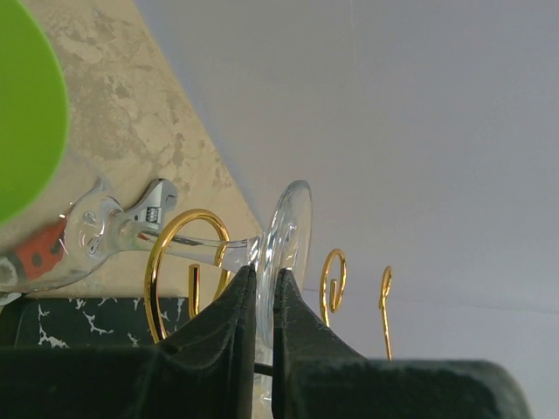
1. Depth reading at the spot at pixel (x=348, y=258)? Round it.
92 cm
2. Depth reading at the spot at pixel (x=98, y=316)? Round it.
36 cm
3. Depth reading at the spot at pixel (x=194, y=121)? Round it.
55 cm
4. Depth reading at the spot at pixel (x=475, y=102)? Round it.
45 cm
5. Depth reading at the spot at pixel (x=495, y=344)? Round it.
99 cm
6. Depth reading at the spot at pixel (x=121, y=182)? Round it.
41 cm
7. depth from camera for the spot at pixel (x=363, y=182)
Round it.
64 cm
8. what is distance between the spot at pixel (x=495, y=344) and the spot at pixel (x=98, y=316)
Round it.
102 cm
